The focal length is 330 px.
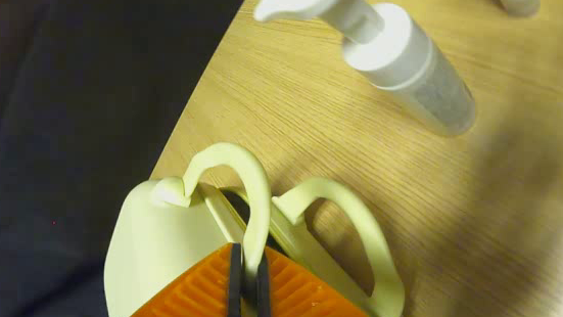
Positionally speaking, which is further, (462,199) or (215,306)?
(462,199)

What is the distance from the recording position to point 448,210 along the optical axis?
0.190 m

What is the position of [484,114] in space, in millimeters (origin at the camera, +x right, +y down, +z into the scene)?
(135, -28, 184)

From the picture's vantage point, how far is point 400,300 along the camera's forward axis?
16.9cm

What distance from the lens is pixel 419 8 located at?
9.04 inches

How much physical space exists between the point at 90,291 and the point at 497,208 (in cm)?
63.2

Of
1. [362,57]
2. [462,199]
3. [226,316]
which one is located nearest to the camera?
[226,316]

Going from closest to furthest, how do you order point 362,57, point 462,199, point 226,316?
point 226,316, point 362,57, point 462,199

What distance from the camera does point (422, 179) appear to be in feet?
0.691

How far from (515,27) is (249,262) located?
0.238 meters

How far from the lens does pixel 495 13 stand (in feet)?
0.599

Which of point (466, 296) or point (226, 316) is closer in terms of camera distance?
point (226, 316)

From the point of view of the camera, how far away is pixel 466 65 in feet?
0.649

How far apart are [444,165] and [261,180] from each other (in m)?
0.132

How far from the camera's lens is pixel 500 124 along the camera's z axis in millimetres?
175

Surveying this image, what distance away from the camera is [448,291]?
6.73 inches

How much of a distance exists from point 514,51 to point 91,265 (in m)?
0.704

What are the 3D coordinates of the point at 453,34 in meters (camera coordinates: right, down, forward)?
(0.134, -0.100, 0.207)

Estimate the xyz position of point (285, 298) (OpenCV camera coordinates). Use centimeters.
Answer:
(0.3, 5.6, 10.7)

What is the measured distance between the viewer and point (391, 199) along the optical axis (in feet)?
0.731

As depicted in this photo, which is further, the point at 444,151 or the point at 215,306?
the point at 444,151

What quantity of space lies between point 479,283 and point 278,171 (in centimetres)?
20.9
